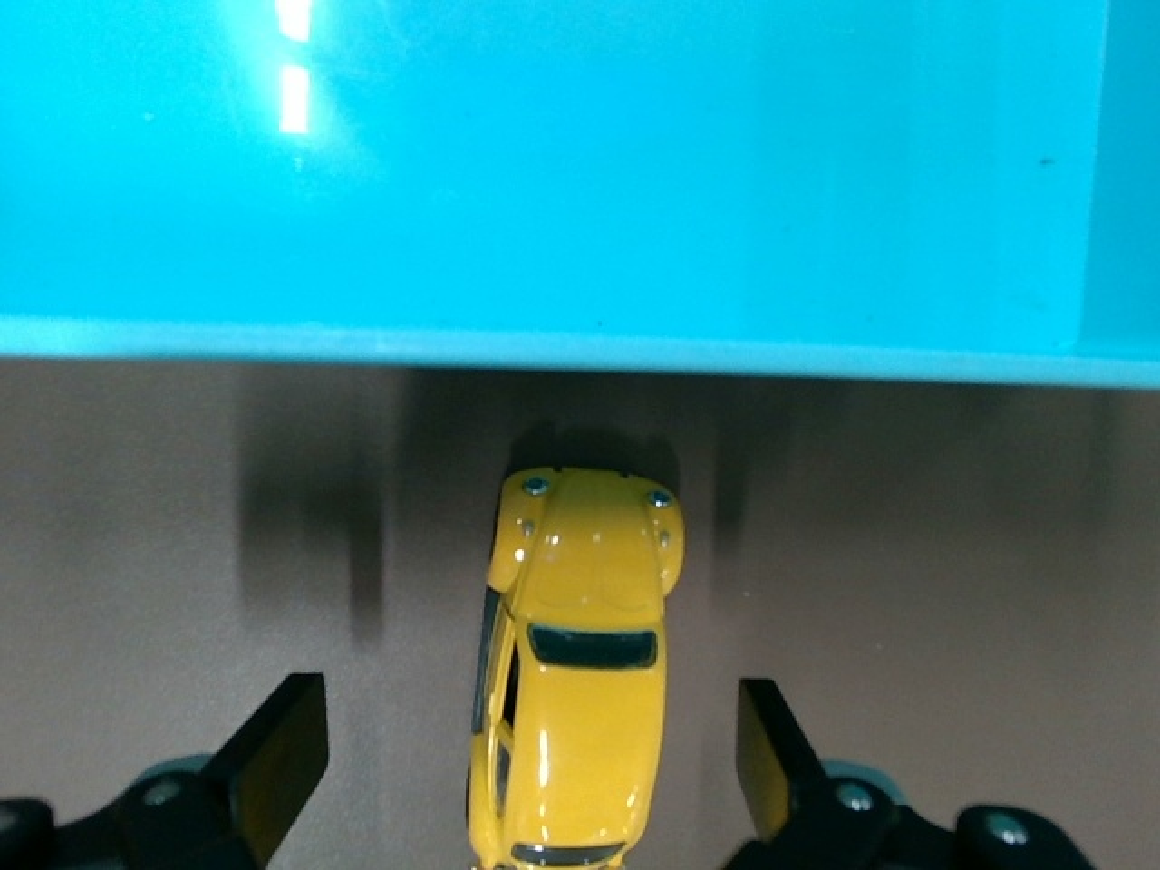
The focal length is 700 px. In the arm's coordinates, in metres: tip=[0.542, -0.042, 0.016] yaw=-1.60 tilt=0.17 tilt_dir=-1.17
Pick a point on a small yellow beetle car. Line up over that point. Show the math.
Small yellow beetle car: pixel (571, 680)
Where the gripper would land: (538, 693)
Error right in the image ≈ 0.007 m
Error up in the image ≈ 0.004 m
Image right, in the arm's axes = (cos(yaw), sin(yaw)) = (cos(-1.60), sin(-1.60)) = (-0.029, -1.000)
Image up, in the arm's axes = (-sin(yaw), cos(yaw)) = (1.000, -0.029)
Move = error right × image right + error up × image up = 0.007 × (-0.029, -1.000) + 0.004 × (1.000, -0.029) = (0.004, -0.007) m
New position = tip + move = (0.542, -0.042) + (0.004, -0.007) = (0.546, -0.049) m
Length of the move = √(0.004² + (-0.007)²) = 0.008 m
Lined up already (within 0.02 m)? 0.008 < 0.02, so yes
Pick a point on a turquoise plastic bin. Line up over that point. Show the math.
Turquoise plastic bin: pixel (546, 182)
Where the gripper would land: (538, 693)
Error right in the image ≈ 0.006 m
Error up in the image ≈ 0.126 m
Image right, in the arm's axes = (cos(yaw), sin(yaw)) = (cos(-1.60), sin(-1.60)) = (-0.029, -1.000)
Image up, in the arm's axes = (-sin(yaw), cos(yaw)) = (1.000, -0.029)
Move = error right × image right + error up × image up = 0.006 × (-0.029, -1.000) + 0.126 × (1.000, -0.029) = (0.126, -0.010) m
New position = tip + move = (0.542, -0.042) + (0.126, -0.010) = (0.668, -0.052) m
Length of the move = √(0.126² + (-0.010)²) = 0.126 m
Lined up already (within 0.02 m)? 0.126 ≥ 0.02, so no
